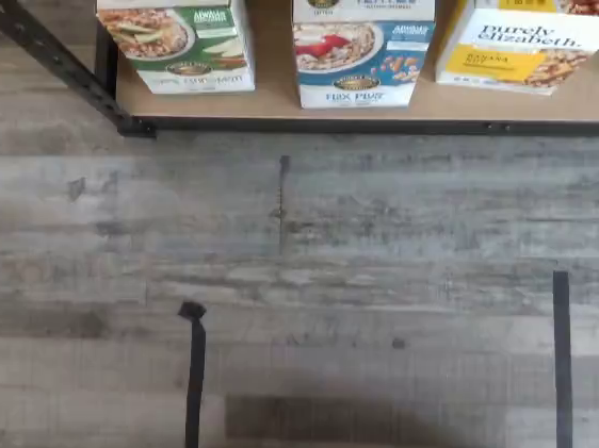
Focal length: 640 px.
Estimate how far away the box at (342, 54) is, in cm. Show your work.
Actual size ≈ 12.3 cm
Edges: (295, 54), (424, 54)
Size in pixels = 424 − 295 = 129 px
Depth = focal length × actual size / size in pixels = 640 × 12.3 / 129 = 61.0 cm
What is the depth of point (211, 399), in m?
0.85
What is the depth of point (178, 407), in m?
0.85
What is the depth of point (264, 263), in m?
0.85
